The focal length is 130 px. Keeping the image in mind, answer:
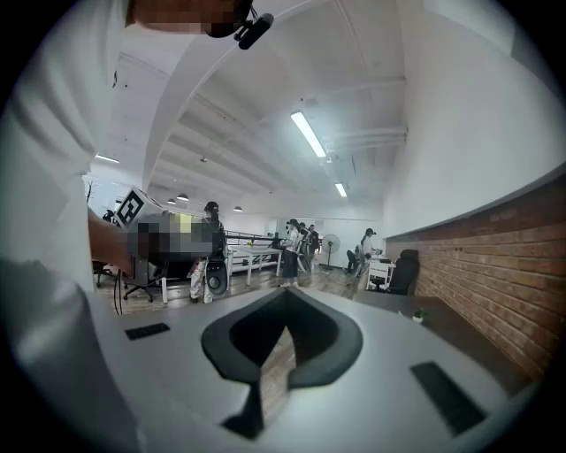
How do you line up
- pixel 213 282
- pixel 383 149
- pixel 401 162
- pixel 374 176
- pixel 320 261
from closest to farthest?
pixel 213 282
pixel 401 162
pixel 383 149
pixel 374 176
pixel 320 261

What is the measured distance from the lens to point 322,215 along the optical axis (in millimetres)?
5678

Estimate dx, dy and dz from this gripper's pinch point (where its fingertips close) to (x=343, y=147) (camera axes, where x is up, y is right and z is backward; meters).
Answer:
(1.350, 0.976, -1.897)

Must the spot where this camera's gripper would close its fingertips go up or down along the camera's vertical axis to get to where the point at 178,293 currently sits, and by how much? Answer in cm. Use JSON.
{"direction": "down", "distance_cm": 115.5}

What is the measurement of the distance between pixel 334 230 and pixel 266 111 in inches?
188.88

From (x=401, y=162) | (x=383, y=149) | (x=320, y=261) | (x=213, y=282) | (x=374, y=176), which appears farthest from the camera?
(x=320, y=261)

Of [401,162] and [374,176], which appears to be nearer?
[401,162]

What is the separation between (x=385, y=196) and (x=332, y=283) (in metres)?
3.45

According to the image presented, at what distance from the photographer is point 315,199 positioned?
231.10 inches

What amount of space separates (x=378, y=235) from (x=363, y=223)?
30.26 inches

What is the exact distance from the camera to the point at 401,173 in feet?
6.39

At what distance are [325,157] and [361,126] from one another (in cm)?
94.1

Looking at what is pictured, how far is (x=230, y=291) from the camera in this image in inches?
91.72

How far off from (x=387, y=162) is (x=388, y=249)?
2760 millimetres

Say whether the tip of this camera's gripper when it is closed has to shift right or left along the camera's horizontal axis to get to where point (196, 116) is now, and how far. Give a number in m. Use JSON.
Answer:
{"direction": "left", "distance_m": 1.848}

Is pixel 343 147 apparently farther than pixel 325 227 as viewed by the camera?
No

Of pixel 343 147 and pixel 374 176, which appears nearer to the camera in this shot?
pixel 343 147

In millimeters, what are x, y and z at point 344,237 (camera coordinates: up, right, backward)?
(-602, 2361, -5203)

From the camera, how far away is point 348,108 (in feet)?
5.16

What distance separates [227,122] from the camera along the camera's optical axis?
7.357ft

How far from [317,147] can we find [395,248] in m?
3.08

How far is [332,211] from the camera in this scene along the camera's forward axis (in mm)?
5500

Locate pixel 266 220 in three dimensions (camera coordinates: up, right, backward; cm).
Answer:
(9.9, -90.9, -588.8)

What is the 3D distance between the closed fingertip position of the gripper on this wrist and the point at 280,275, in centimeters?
405.6

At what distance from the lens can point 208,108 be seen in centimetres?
182.2

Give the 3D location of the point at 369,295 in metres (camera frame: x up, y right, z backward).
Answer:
(-0.636, 0.714, -0.965)

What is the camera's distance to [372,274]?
216.9 cm
